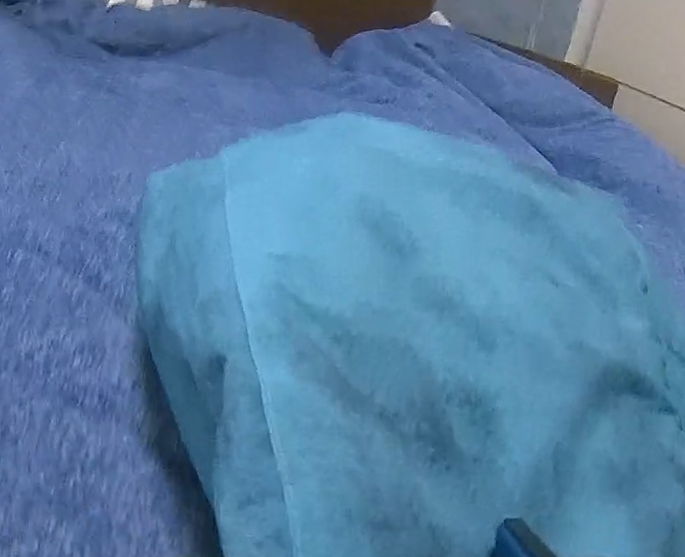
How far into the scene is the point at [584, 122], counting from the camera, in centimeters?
It's about 120.2 cm away.

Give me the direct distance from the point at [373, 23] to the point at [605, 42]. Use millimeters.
860 mm or so.

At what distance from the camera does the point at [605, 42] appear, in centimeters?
Approximately 210.8 cm.

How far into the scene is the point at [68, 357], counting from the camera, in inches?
The camera is 11.6 in from the point at [68, 357].

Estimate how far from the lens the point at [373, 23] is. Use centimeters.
Looks like 200.7 cm.

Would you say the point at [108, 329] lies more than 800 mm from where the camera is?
nope

